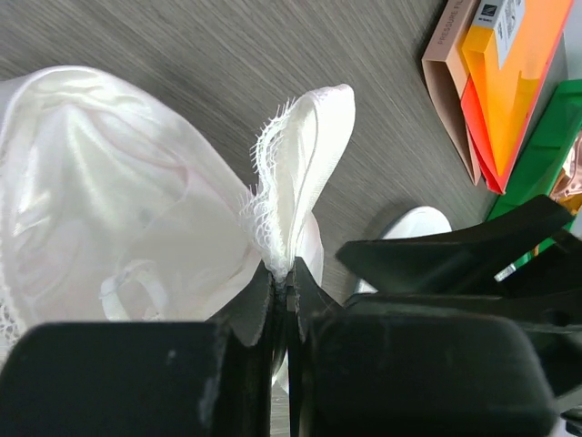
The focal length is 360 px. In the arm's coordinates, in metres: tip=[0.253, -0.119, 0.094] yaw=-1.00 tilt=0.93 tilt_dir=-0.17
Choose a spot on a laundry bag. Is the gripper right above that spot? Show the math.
Laundry bag: pixel (130, 223)
Where the gripper would land: (198, 229)
Error right in the image ≈ -0.034 m
Error up in the image ≈ 0.009 m
Image right, in the arm's axes = (cos(yaw), sin(yaw)) = (cos(-1.00), sin(-1.00)) = (0.540, -0.841)
Image up, in the arm's axes = (-sin(yaw), cos(yaw)) = (0.841, 0.540)
Move = error right × image right + error up × image up = -0.034 × (0.540, -0.841) + 0.009 × (0.841, 0.540) = (-0.011, 0.033) m
New position = tip + move = (0.253, -0.119) + (-0.011, 0.033) = (0.242, -0.086) m
Distance to move = √((-0.011)² + 0.033²) = 0.035 m
Lined up (within 0.02 m)? 0.035 ≥ 0.02, so no
